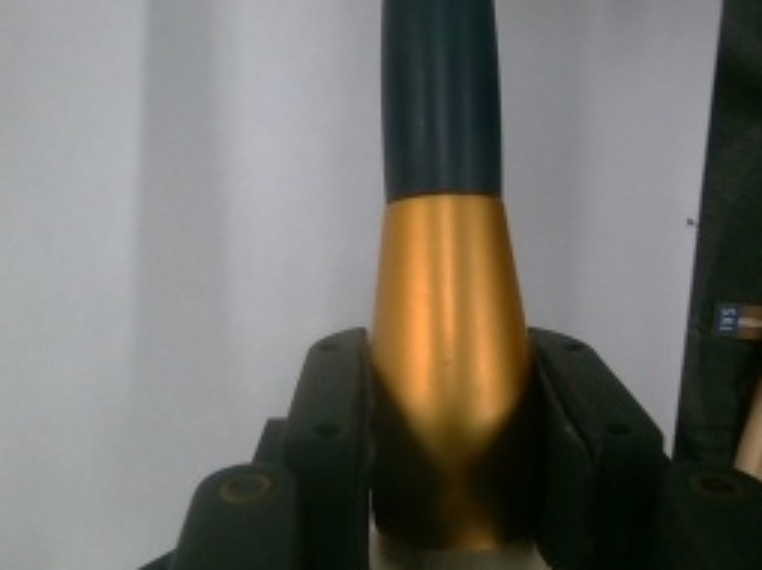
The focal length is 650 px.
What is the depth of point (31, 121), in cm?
14.4
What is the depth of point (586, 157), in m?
0.171
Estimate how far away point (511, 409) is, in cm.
7.5
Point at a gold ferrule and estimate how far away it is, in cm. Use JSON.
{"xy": [457, 439], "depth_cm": 7.3}
